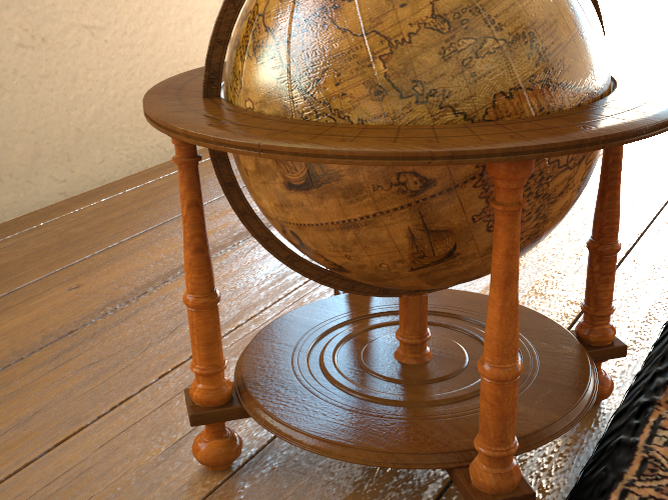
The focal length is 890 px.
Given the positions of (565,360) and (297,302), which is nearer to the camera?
(565,360)

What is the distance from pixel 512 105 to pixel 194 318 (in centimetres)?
94

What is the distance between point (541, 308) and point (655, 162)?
2.13m

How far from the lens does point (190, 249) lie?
2129 mm

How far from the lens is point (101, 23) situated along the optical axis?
472cm

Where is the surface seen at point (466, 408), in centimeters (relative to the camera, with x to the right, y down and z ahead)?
(32, 39, 215)

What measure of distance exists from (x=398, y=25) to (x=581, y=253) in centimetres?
224

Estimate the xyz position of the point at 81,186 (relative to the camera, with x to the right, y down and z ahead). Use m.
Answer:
(-1.34, -0.34, 4.76)

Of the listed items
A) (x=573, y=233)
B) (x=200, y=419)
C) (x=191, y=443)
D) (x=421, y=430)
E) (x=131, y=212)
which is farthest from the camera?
(x=131, y=212)

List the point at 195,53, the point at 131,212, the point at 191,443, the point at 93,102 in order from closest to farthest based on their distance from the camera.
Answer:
the point at 191,443 < the point at 131,212 < the point at 93,102 < the point at 195,53

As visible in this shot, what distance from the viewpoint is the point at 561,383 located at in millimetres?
2243

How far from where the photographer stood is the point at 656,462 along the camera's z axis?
226 cm

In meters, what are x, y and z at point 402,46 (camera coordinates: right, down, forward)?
(0.13, -0.39, 1.72)

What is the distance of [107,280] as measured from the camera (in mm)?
3615

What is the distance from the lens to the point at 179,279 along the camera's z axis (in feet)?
11.8

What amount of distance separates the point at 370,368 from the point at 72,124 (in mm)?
2876

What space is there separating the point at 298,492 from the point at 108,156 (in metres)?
3.10

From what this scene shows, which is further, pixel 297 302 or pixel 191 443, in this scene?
pixel 297 302

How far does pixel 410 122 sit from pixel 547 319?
3.57 feet

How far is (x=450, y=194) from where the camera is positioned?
1.79m

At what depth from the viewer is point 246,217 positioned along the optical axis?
7.05 feet

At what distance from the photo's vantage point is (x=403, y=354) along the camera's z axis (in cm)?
238

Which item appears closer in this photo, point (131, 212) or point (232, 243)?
point (232, 243)
